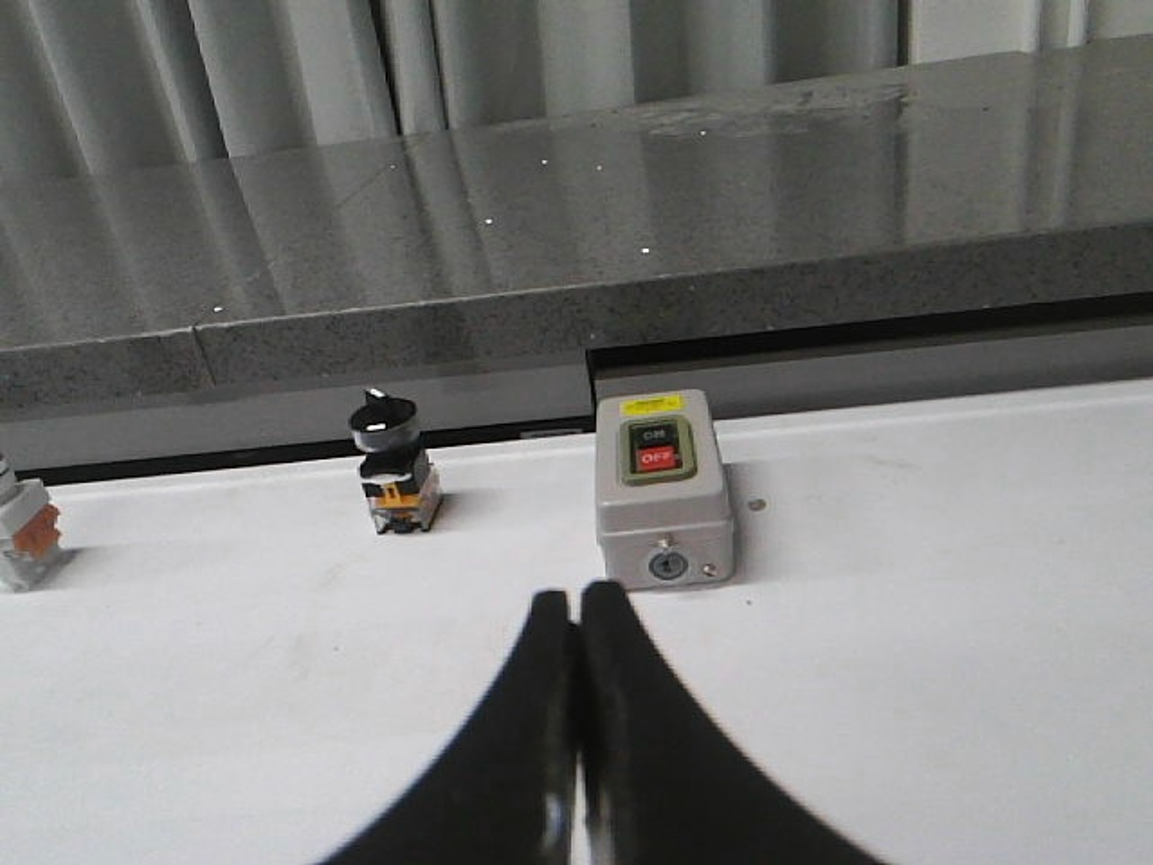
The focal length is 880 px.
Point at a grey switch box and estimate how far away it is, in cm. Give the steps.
Pixel: (663, 492)
Endpoints: (594, 493), (729, 486)
Apparent span = √((729 - 594)² + (493 - 486)²) = 135 px
True span ≈ 5.8 cm
Depth = focal length · true span / apparent span = 880 · 5.8 / 135 = 37.8 cm
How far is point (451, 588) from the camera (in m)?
0.419
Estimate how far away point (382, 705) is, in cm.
35.8
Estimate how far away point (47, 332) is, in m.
0.547
